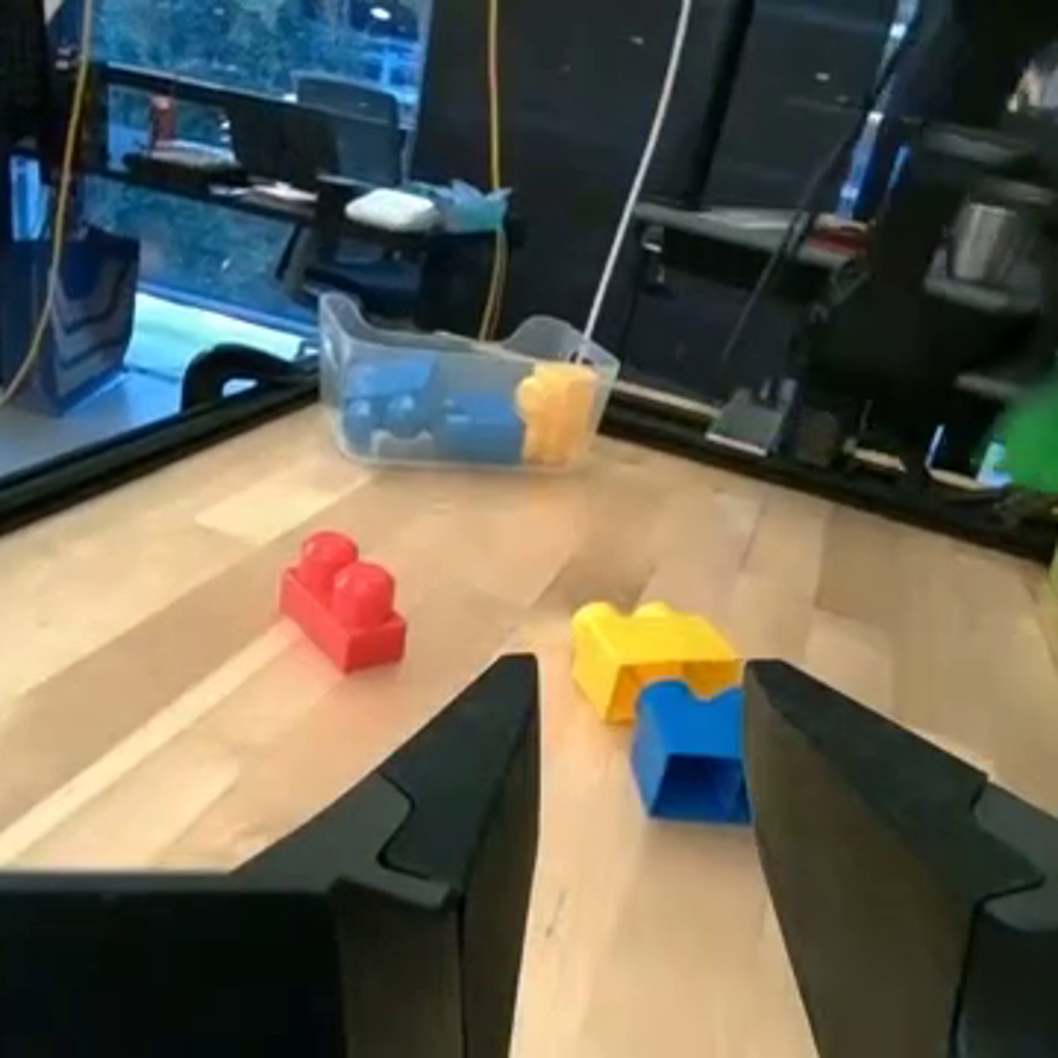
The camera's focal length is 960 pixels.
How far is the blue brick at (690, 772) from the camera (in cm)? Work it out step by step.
Actual size ≈ 5.1 cm
Edge pixels: (690, 689), (690, 818)
Size in the image = 818 − 689 = 129 px
Depth = focal length × actual size ÷ size in the image = 960 × 5.1 ÷ 129 = 38.0 cm
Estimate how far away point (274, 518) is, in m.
0.534
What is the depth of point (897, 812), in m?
0.069
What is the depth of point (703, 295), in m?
1.189
